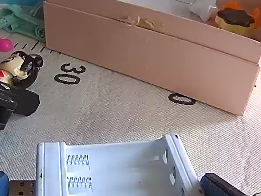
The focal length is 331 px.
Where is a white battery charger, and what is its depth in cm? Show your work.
Location: (117, 184)
Opposite edges: (34, 190), (198, 179)
Span in pixels = √((198 - 34)² + (190 - 179)²) = 164 px
True span ≈ 6.5 cm
Depth = focal length · true span / span in pixels = 331 · 6.5 / 164 = 13.1 cm
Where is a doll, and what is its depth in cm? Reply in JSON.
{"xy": [15, 71], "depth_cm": 25.9}
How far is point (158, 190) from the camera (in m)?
0.128
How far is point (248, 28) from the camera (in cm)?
29.8
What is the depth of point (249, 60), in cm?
22.8
